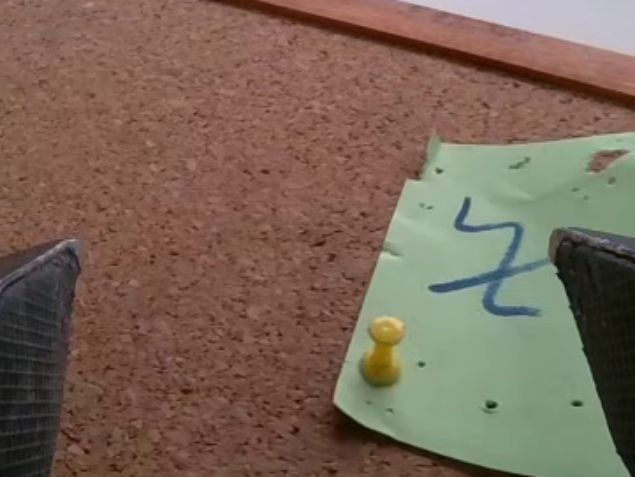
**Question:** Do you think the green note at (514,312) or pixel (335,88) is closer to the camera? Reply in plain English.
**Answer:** For the green note at (514,312) versus pixel (335,88), closer to the camera is the green note at (514,312).

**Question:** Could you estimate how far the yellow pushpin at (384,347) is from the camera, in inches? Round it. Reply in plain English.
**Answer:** The depth at the yellow pushpin at (384,347) is 5 inches.

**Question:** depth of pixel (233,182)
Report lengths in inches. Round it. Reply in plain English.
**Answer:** From the viewpoint of this photo, pixel (233,182) is 6 inches away.

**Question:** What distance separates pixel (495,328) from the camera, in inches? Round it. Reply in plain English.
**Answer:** The distance between the camera and pixel (495,328) comes out to 5 inches.

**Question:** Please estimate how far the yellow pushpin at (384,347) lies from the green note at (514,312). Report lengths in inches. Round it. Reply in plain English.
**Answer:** Straight-line distance, the yellow pushpin at (384,347) to the green note at (514,312): 1 inch.

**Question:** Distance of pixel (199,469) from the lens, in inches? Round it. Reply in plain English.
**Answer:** Relative to the camera, pixel (199,469) sits at a depth of 4 inches.

